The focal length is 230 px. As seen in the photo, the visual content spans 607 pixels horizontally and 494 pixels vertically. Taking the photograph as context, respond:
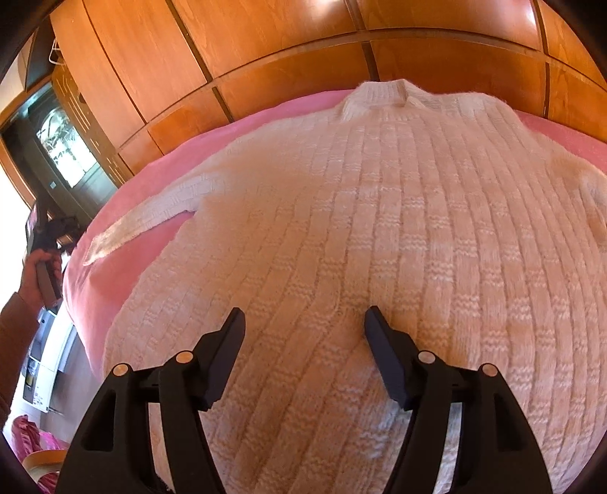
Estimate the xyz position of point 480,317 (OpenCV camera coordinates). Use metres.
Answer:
(0.093, 0.033, 0.094)

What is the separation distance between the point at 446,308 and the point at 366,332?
0.151ft

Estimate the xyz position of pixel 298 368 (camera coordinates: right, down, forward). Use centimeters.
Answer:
(-0.2, 5.8, 11.2)

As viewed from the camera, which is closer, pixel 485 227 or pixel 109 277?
pixel 485 227

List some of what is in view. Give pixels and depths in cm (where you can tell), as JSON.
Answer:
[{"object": "cream knitted sweater", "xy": [379, 228], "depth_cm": 15.1}, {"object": "wooden headboard", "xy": [304, 49]}, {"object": "pink bed cover", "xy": [114, 266], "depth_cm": 26.4}]

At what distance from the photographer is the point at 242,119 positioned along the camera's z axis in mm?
470

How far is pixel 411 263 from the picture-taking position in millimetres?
129

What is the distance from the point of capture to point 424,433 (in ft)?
0.140

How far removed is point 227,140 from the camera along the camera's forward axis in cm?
40.6

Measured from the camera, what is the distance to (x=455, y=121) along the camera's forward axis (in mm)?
192

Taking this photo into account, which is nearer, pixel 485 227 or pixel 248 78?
pixel 485 227

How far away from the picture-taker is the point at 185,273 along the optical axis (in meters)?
0.187

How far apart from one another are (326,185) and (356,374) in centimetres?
14.9

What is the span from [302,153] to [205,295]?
171mm

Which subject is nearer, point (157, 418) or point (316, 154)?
point (157, 418)

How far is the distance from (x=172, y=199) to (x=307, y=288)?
0.254 m

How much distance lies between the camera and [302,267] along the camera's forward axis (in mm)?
153

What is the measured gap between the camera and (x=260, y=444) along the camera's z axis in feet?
0.291
